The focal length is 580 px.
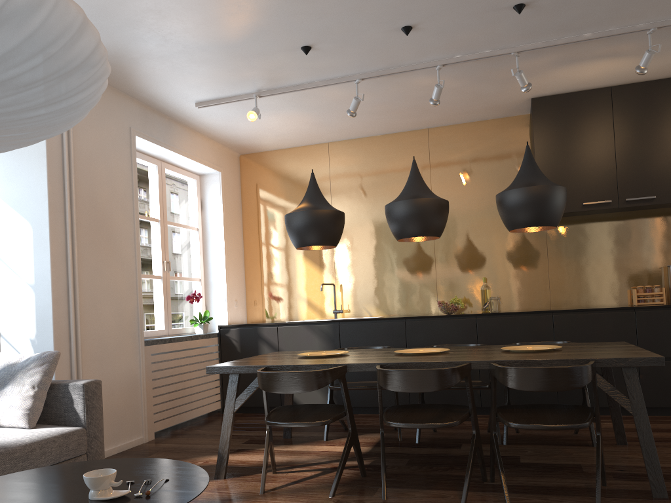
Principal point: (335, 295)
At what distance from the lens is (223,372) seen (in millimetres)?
3505

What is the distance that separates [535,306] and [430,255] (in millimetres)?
1135

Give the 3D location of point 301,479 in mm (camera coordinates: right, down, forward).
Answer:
(-199, 1083, 3409)

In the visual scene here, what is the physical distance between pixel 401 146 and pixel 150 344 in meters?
3.19

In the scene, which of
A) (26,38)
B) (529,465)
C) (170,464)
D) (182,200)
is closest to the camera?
(26,38)

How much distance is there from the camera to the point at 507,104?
5.32 metres

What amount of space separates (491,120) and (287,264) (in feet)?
8.42

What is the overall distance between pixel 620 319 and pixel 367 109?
9.27ft

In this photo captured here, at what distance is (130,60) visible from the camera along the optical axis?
4028 millimetres

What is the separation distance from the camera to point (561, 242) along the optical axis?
18.1 ft

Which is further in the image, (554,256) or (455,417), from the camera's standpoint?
(554,256)

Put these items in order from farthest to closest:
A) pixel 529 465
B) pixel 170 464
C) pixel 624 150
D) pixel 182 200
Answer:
pixel 182 200
pixel 624 150
pixel 529 465
pixel 170 464

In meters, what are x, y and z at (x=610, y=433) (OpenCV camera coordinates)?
(1.97, 0.99, 4.16)

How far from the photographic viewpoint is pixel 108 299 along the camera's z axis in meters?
4.32

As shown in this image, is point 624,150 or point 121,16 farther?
point 624,150

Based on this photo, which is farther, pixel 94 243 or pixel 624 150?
pixel 624 150

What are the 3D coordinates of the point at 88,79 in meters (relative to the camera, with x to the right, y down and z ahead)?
(-0.59, -0.51, 1.37)

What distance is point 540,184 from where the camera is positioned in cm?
335

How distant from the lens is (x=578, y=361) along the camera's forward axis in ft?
9.55

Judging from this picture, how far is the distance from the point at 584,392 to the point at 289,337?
2.71 m

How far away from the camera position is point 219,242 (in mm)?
6088

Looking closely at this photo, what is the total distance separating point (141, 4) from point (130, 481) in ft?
9.00

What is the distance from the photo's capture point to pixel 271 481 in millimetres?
3387
